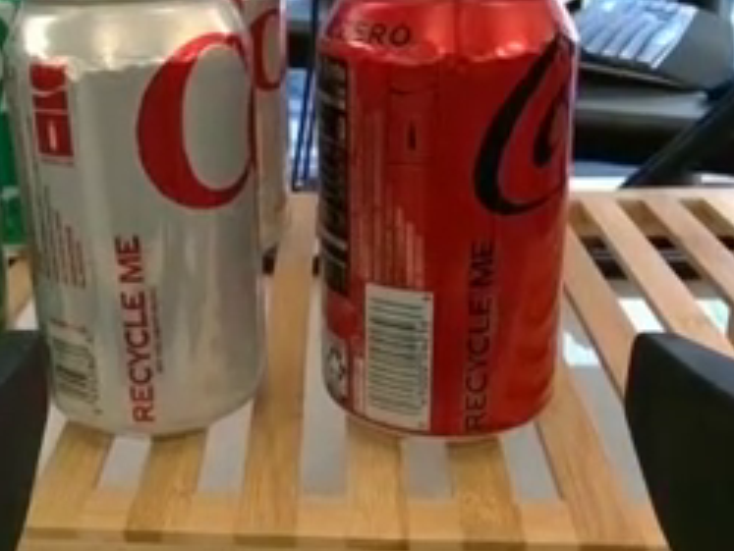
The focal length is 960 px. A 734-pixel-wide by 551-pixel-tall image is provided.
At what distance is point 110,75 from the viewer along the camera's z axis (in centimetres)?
21.7

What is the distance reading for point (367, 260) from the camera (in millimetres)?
246

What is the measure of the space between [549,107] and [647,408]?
0.14 meters

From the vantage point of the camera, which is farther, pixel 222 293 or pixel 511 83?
pixel 222 293

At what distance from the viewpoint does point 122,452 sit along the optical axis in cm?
26.0

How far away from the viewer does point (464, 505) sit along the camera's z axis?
9.76 inches

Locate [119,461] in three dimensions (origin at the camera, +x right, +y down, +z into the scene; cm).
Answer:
(-6.8, 5.1, 25.8)

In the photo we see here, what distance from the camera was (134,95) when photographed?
0.22 metres

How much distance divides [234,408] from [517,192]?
10.0 cm

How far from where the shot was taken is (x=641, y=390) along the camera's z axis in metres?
0.11

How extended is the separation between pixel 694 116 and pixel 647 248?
63.8cm

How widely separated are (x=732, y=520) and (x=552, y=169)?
0.16 m

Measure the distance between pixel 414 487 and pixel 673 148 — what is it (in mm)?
575

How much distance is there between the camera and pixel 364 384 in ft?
0.86

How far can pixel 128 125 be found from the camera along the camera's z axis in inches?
8.74

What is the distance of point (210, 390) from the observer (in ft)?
0.86

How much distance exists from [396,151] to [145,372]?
8.8cm

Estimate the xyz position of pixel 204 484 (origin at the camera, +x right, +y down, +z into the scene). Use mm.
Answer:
(-46, 58, 264)

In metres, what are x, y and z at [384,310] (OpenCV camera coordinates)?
(0.003, 0.009, 0.249)
